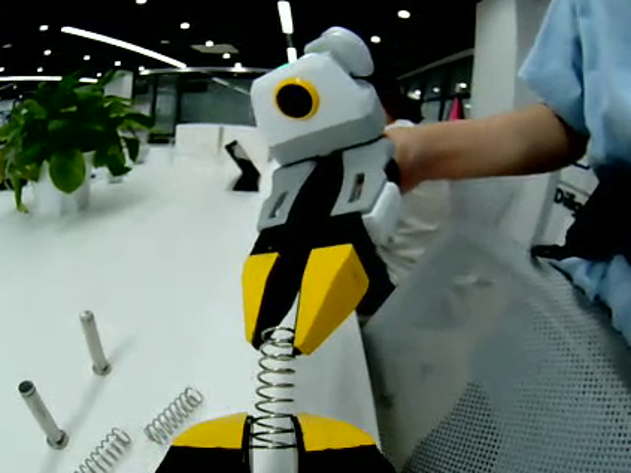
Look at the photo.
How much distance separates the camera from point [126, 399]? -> 18.6 centimetres
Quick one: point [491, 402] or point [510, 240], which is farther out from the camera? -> point [510, 240]
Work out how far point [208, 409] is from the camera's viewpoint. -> 20.0 centimetres
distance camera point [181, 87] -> 507.5 centimetres
